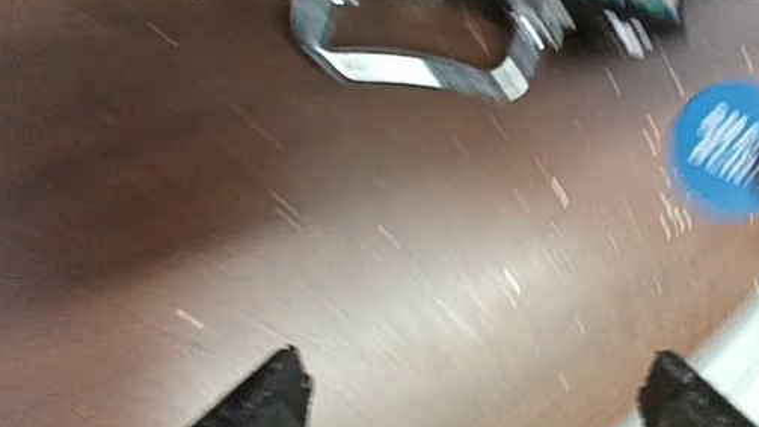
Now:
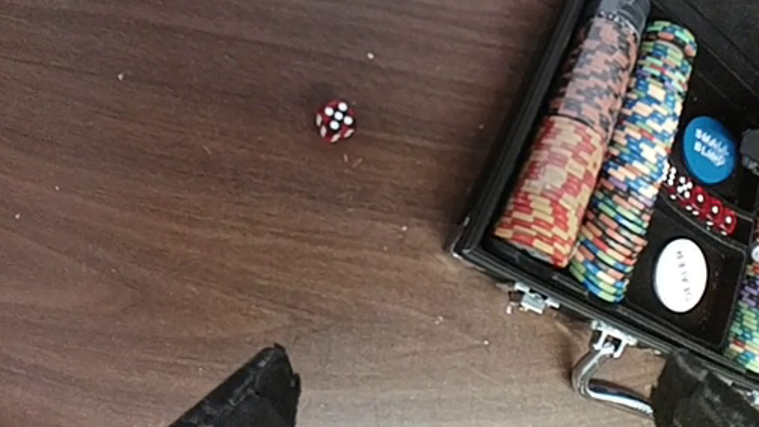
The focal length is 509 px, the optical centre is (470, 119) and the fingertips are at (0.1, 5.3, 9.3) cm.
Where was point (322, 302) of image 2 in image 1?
out of view
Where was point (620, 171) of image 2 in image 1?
out of view
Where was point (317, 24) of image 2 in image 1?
out of view
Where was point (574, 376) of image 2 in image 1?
[306, 49]
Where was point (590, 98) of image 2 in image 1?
out of view
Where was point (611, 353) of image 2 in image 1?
[345, 0]
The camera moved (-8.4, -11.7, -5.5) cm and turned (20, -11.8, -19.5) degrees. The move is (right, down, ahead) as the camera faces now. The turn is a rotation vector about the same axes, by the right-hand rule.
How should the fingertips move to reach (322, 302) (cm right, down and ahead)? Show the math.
Same point in image 1: out of view, so can't triangulate
Estimated depth ≈ 22.1 cm
Right of the camera ≈ -6.9 cm
Down from the camera ≈ 8.6 cm
Offset = (right, down, depth) − fingertips = (-6.9, 8.6, 22.1) − (0.1, 5.3, 9.3) = (-7.0, 3.3, 12.8) cm
Between the fingers? no
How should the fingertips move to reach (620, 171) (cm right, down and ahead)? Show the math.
Same point in image 1: out of view, so can't triangulate
Estimated depth ≈ 26.3 cm
Right of the camera ≈ 8.1 cm
Down from the camera ≈ 2.8 cm
Offset = (right, down, depth) − fingertips = (8.1, 2.8, 26.3) − (0.1, 5.3, 9.3) = (8.0, -2.5, 17.0) cm
Between the fingers? no
